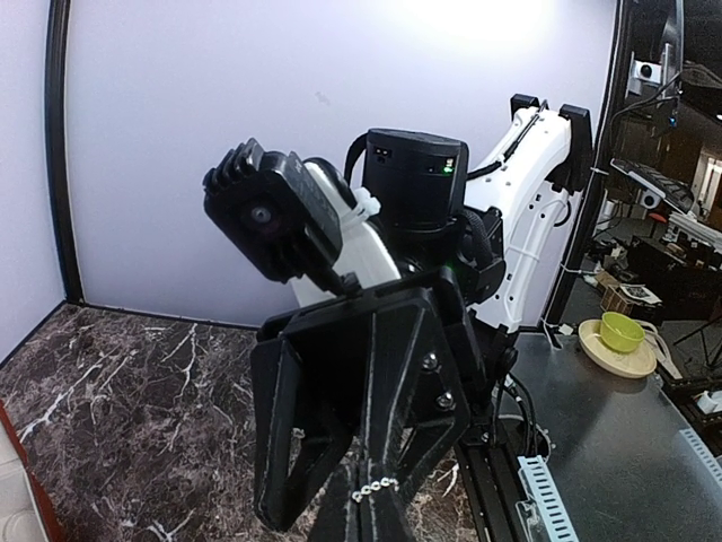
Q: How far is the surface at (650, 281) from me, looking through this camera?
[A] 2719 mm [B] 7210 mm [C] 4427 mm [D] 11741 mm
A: A
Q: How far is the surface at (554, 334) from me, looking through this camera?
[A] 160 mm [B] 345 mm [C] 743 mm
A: C
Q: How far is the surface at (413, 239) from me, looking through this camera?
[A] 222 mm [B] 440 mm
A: A
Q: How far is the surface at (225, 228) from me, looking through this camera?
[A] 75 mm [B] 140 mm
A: B
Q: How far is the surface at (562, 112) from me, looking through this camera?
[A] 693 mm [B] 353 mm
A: B
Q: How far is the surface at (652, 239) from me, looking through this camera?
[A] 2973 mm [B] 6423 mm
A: A
